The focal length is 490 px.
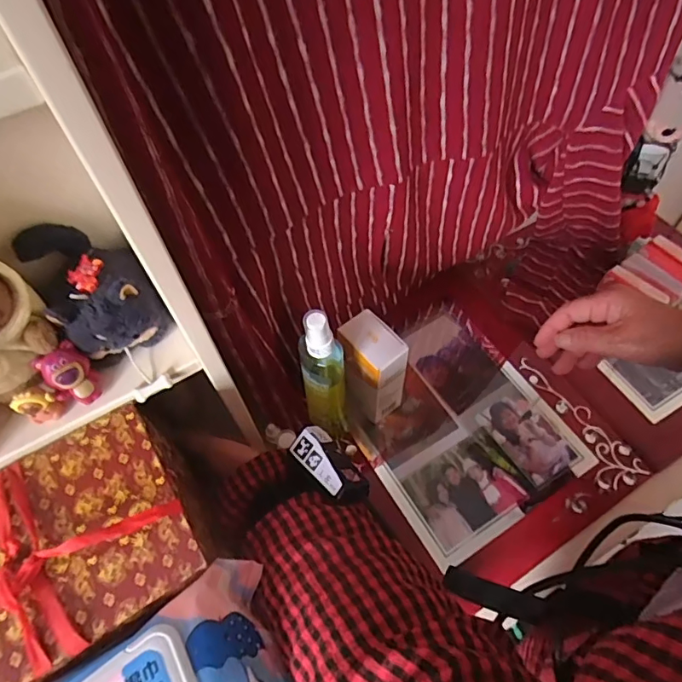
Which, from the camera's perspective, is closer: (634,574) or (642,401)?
(634,574)

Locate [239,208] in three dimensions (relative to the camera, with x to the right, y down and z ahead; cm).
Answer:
(-7.9, -10.3, 38.0)

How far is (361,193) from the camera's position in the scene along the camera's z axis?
17.96 inches

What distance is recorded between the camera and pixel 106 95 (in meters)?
0.242

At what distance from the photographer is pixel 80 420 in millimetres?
347

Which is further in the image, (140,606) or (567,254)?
(567,254)

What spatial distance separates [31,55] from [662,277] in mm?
647

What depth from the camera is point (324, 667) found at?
0.832 feet

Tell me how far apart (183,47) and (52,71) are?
0.122 metres

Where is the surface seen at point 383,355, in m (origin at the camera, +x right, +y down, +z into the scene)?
(0.040, 0.013, 0.460)

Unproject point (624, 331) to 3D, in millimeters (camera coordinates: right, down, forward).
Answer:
(220, -8, 380)

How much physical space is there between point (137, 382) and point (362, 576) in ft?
0.669

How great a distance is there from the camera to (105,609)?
28.9 cm

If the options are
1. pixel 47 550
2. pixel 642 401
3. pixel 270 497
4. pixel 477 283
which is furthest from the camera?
pixel 477 283

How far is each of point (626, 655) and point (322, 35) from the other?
0.363 metres

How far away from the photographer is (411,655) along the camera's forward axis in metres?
0.233

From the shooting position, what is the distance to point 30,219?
1.065 ft

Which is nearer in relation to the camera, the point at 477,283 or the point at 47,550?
the point at 47,550

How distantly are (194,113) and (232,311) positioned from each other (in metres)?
0.152

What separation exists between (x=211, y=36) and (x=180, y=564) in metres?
0.310

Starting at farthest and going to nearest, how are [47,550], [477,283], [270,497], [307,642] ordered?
[477,283] > [270,497] > [47,550] > [307,642]

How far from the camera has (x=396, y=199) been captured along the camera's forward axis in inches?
18.51

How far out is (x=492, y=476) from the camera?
1.747 ft
